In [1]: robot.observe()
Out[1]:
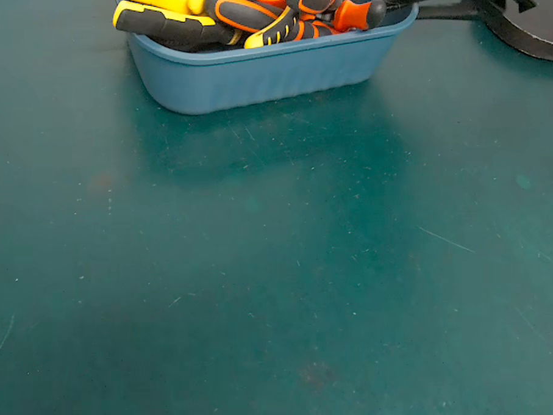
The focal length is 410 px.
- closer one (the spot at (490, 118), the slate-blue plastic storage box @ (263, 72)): the slate-blue plastic storage box @ (263, 72)
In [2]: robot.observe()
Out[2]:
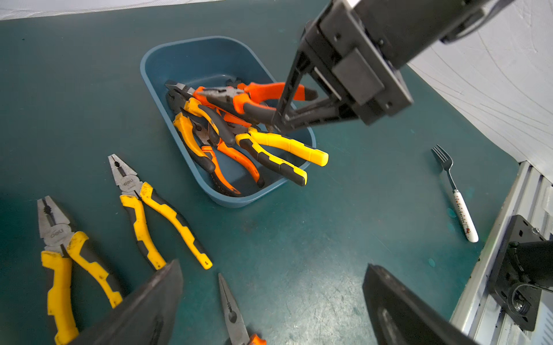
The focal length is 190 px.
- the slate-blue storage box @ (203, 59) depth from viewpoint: 28.9 cm
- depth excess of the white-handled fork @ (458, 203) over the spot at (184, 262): 12.8 cm
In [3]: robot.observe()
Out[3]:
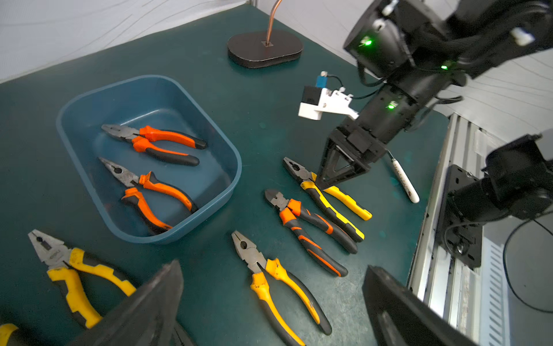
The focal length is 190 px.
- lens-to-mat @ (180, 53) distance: 46.3 cm
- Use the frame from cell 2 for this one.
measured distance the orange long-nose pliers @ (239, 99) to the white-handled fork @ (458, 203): 41.9 cm
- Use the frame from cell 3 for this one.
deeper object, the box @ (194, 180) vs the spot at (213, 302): the box @ (194, 180)
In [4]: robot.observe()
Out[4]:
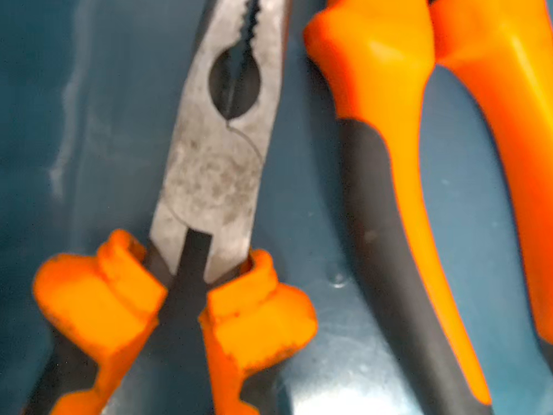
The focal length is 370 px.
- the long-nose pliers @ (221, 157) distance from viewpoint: 7.8 cm
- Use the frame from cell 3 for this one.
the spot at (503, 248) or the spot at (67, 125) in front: the spot at (67, 125)
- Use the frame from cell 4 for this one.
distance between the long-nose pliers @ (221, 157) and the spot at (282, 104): 1.9 cm
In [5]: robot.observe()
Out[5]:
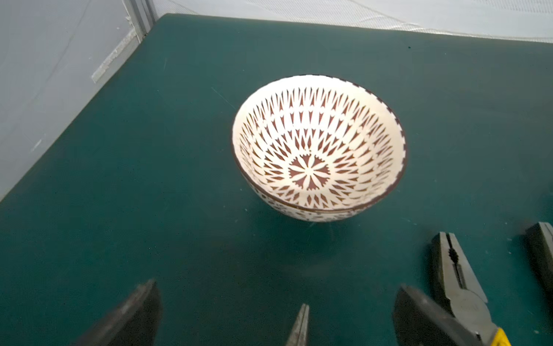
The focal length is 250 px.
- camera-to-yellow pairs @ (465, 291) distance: 14.7 cm
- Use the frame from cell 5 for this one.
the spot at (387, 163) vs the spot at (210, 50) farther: the spot at (210, 50)
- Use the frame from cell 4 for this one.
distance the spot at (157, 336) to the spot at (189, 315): 0.9 cm
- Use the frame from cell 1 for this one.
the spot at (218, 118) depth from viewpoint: 33.6 cm
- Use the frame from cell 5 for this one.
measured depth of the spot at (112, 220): 19.0 cm
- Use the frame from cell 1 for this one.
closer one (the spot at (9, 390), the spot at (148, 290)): the spot at (9, 390)
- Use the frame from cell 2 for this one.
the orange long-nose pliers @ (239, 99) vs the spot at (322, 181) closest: the orange long-nose pliers @ (239, 99)
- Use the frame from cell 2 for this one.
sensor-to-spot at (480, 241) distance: 34.2 cm
